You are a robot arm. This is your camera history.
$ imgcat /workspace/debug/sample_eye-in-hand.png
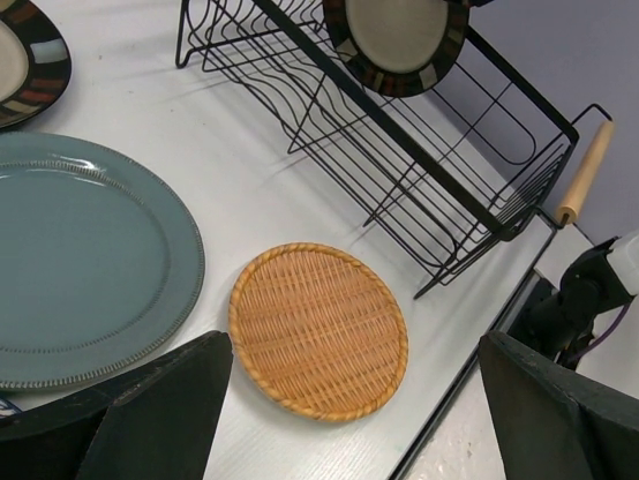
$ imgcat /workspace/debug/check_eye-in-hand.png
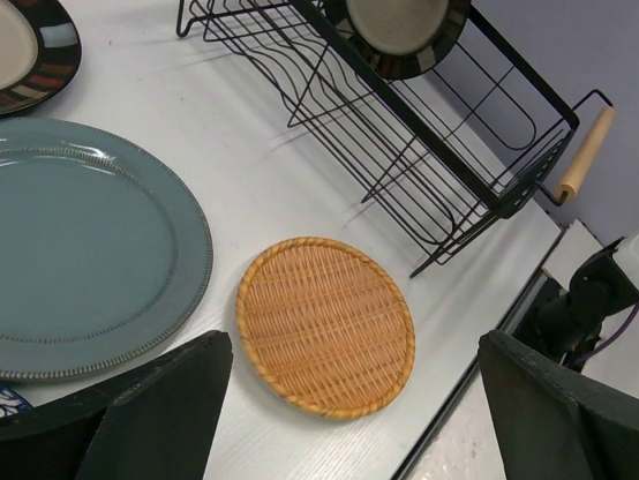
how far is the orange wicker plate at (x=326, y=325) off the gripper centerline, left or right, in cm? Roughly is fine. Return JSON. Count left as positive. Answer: {"left_cm": 4}
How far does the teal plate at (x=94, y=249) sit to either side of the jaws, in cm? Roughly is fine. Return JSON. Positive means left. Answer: {"left_cm": 21}
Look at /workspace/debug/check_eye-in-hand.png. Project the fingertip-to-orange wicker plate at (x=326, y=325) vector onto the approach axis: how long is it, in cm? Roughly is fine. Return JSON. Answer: {"answer_cm": 15}
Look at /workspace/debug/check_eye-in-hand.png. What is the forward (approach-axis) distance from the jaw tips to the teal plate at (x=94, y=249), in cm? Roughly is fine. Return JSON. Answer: {"answer_cm": 16}
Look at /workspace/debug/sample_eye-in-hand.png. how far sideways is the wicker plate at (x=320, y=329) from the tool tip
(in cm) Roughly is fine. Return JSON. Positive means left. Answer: {"left_cm": 4}
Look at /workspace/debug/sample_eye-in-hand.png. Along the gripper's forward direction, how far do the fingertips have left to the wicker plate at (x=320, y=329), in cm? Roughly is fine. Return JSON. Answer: {"answer_cm": 15}
